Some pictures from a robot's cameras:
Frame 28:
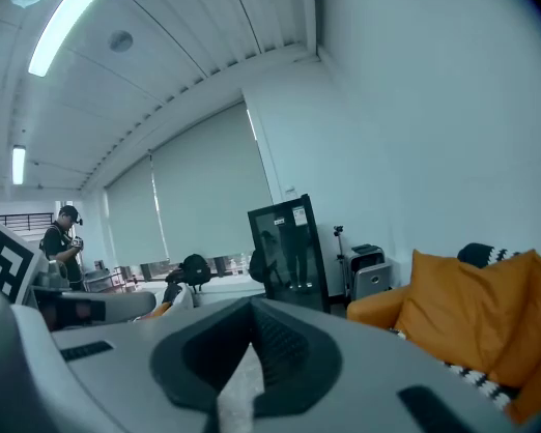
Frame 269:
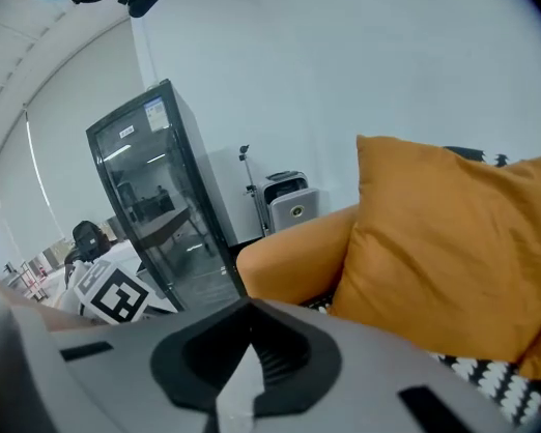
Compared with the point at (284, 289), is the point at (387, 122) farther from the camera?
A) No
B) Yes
B
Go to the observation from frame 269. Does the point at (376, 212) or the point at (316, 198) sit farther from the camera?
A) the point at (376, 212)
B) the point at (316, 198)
B
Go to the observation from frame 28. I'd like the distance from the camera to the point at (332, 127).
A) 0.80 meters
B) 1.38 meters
B
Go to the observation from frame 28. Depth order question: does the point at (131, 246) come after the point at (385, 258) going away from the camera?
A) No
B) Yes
B
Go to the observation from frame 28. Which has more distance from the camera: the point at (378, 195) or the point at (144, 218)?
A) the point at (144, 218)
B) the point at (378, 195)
A
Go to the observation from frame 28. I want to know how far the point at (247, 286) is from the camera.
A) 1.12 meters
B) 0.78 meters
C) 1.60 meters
C
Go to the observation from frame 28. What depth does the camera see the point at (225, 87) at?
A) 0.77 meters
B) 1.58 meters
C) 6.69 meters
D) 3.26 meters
B
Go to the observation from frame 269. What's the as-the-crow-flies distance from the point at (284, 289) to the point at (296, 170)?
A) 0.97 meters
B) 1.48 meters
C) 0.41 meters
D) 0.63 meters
A
